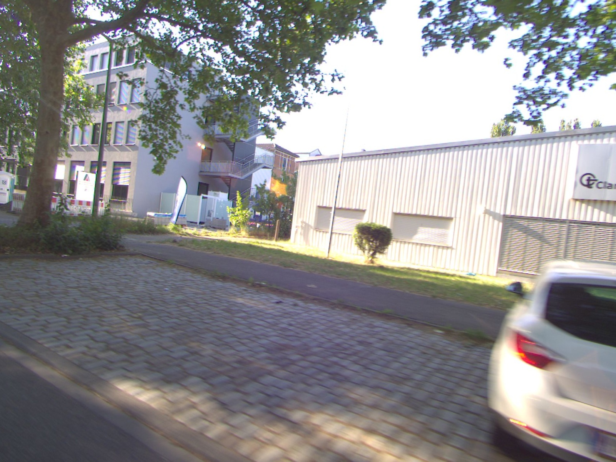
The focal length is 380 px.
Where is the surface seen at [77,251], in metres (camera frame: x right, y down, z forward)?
(-5.61, 0.50, 9.67)

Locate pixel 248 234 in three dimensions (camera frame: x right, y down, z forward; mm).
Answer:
(-3793, 225, 24783)

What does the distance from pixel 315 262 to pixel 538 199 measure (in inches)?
383

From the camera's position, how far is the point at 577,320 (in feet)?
7.52

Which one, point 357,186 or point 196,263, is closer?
point 196,263

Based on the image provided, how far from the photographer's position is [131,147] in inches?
1245

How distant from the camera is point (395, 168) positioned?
61.2 feet

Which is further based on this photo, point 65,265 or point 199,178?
point 199,178

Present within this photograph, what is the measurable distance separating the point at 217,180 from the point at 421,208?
2482 centimetres

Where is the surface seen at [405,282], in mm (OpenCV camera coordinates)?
(2648, 1346, 10094)

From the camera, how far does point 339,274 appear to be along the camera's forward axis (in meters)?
10.5

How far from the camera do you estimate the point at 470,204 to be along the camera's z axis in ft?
54.1

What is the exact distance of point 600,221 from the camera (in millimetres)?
13785

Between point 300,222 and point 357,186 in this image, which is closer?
point 357,186

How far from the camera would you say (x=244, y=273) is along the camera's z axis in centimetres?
936

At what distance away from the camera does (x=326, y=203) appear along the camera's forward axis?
2081 cm

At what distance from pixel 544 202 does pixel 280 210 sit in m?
17.7

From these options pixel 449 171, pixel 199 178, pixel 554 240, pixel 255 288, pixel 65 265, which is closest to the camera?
pixel 255 288

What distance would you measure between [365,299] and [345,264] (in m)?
5.57

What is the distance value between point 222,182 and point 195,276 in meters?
30.5

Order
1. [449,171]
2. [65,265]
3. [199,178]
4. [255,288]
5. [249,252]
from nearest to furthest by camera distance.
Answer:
[255,288] → [65,265] → [249,252] → [449,171] → [199,178]

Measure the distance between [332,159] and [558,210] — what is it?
435 inches

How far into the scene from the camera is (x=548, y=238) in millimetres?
14719
